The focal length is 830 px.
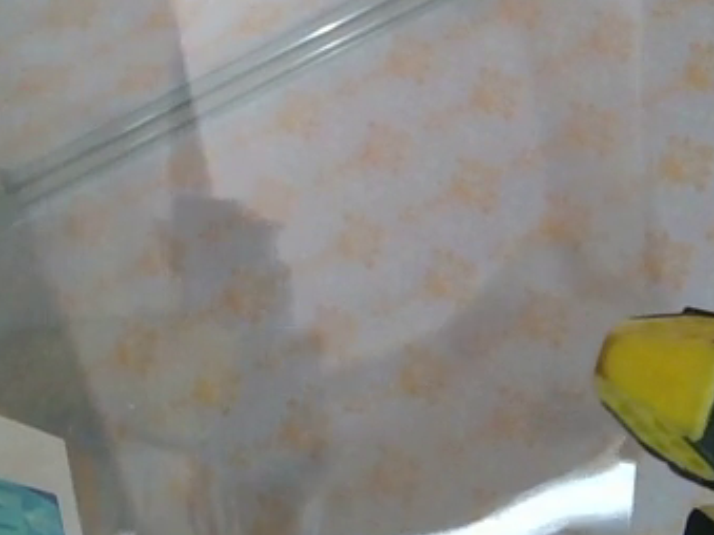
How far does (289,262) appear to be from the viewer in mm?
804

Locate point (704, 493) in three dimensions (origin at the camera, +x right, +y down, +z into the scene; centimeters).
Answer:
(29.4, 19.1, 71.6)

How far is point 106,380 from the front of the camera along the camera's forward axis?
31.99 inches

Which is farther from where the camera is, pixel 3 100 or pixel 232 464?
pixel 232 464

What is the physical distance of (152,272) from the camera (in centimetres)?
82.1

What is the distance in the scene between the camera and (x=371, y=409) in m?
0.774

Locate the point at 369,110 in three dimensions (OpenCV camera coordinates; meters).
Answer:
(0.012, -0.154, 0.812)

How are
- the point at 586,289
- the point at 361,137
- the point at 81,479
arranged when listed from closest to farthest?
the point at 81,479 < the point at 586,289 < the point at 361,137

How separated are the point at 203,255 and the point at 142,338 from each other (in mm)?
101

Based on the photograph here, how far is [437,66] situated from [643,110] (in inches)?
7.76

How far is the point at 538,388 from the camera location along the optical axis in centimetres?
75.6

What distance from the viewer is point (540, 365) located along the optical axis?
2.487ft

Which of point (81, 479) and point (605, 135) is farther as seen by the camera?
point (605, 135)

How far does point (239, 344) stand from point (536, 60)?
15.53 inches

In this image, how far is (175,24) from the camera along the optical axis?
0.708 m

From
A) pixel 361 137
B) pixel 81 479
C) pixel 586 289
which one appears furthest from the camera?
pixel 361 137

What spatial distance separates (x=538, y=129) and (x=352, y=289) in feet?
0.759

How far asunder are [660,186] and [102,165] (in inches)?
21.31

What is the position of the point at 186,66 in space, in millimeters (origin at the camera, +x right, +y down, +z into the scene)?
(-163, -192, 781)

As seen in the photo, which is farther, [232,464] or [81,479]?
[232,464]

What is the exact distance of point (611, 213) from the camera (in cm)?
76.6

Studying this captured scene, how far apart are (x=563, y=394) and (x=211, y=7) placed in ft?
1.515

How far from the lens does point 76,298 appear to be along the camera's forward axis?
2.720ft
